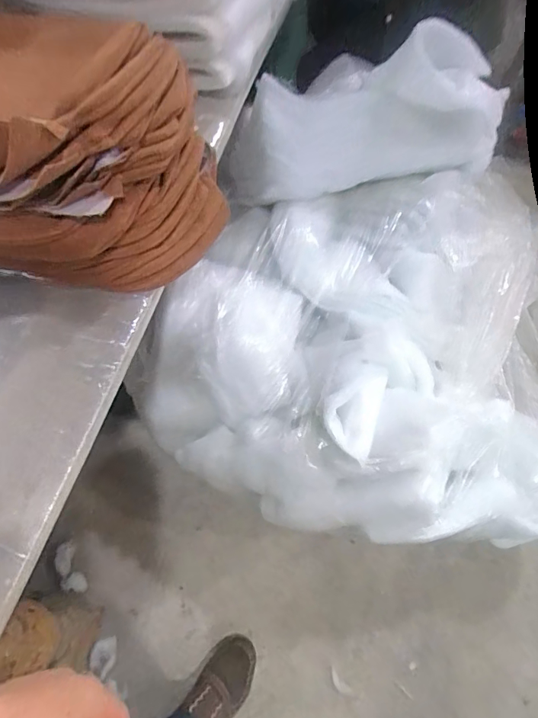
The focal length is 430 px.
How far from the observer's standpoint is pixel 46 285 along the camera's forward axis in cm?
48.8

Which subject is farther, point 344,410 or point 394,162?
point 394,162

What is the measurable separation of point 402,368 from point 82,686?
60.6cm

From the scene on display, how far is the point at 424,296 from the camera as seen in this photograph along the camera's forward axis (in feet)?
2.697

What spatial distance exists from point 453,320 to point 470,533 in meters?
0.418

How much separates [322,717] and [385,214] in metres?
1.070

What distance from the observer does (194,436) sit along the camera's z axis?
0.851 meters

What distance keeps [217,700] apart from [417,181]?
1.127 m

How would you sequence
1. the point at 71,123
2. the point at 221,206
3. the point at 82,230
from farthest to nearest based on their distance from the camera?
the point at 221,206, the point at 82,230, the point at 71,123

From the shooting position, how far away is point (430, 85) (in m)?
0.781

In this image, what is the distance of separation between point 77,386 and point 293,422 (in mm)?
403

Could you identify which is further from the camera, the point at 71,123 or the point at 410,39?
the point at 410,39

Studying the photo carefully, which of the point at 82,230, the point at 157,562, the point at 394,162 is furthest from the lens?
the point at 157,562

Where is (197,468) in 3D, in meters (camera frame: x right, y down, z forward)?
(-0.144, 0.221, 0.871)

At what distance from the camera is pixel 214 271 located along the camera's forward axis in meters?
0.777

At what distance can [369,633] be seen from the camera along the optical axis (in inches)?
38.16

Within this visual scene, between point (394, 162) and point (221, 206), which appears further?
point (394, 162)

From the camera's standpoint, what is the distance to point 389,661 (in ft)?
3.113

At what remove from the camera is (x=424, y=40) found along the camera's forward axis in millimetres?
732

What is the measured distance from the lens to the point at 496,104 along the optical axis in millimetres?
833

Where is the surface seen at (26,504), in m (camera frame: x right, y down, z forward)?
(-0.222, 0.133, 0.393)

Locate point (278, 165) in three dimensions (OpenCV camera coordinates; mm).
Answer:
(18, -372, 829)

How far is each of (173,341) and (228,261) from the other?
21.4 centimetres
